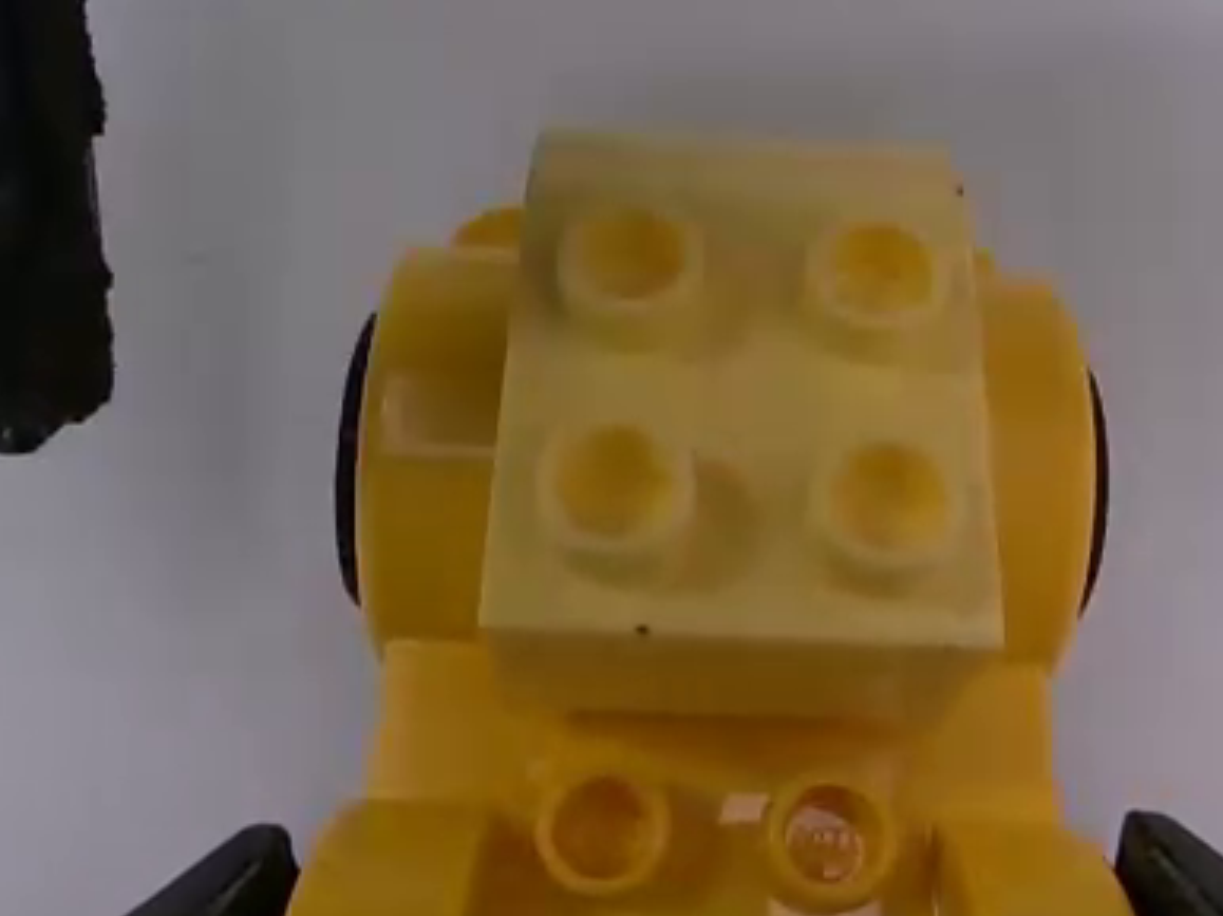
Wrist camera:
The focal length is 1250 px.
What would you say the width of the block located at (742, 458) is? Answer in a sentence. My estimate is 0.032 m.
